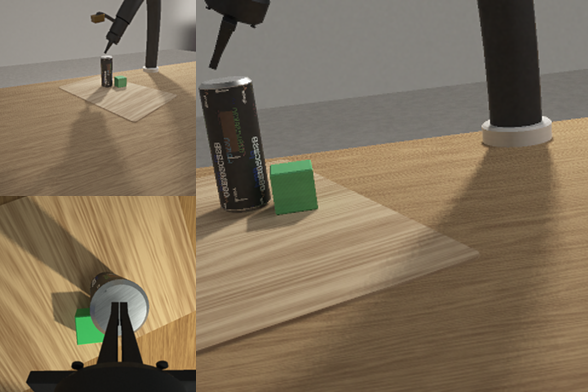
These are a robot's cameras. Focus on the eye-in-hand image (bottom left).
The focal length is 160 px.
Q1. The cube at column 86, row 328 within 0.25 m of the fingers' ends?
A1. yep

